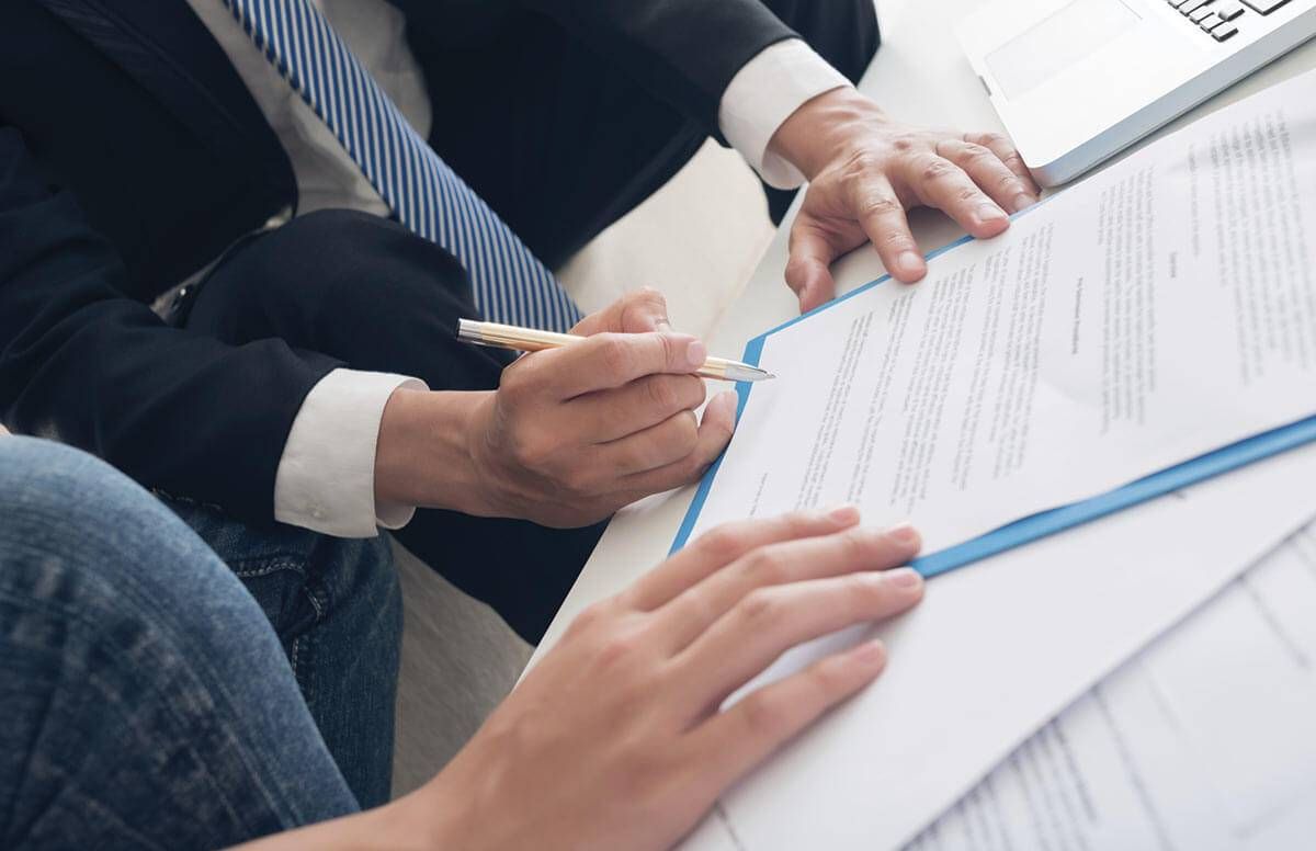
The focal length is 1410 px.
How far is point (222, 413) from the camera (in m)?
0.653
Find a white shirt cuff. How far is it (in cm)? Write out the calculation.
Location: (338, 457)
Endpoints: (324, 533), (355, 370)
Size in the image = √((355 − 324)² + (533 − 370)²) = 166 px
Actual size ≈ 7.6 cm
Depth = focal length × actual size / size in the image = 1410 × 7.6 / 166 = 64.6 cm
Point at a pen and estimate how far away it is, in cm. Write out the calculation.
Location: (559, 341)
Endpoints: (456, 328), (772, 375)
Size in the image = √((772 − 456)² + (375 − 328)²) = 319 px
Actual size ≈ 13.1 cm
Depth = focal length × actual size / size in the image = 1410 × 13.1 / 319 = 57.9 cm
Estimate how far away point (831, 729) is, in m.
0.442
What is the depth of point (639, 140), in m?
0.954
